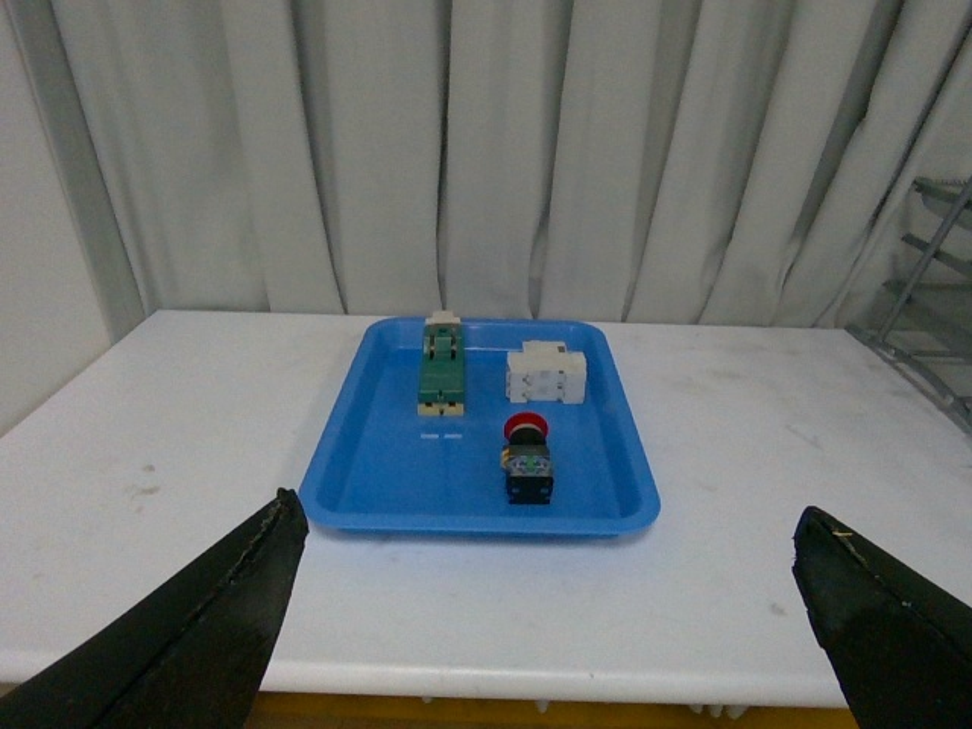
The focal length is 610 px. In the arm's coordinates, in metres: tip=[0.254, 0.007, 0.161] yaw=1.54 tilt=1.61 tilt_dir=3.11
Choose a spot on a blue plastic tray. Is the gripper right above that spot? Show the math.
Blue plastic tray: at (392, 470)
Where the gripper would land: below the image
Gap right in the image: about -0.080 m
Gap up in the image: about 0.338 m
Image right, in the arm's axes = (cos(yaw), sin(yaw)) = (cos(1.54), sin(1.54)) = (0.031, 1.000)
Image up, in the arm's axes = (-sin(yaw), cos(yaw)) = (-1.000, 0.031)
Move = gap right * image right + gap up * image up = -0.080 * (0.031, 1.000) + 0.338 * (-1.000, 0.031) = (-0.340, -0.070) m
Goal = tip + move = (0.254, 0.007) + (-0.340, -0.070) = (-0.086, -0.063) m
Length of the move = sqrt((-0.340)^2 + (-0.070)^2) = 0.347 m
Lined up (within 0.02 m)? 0.347 >= 0.02, so no
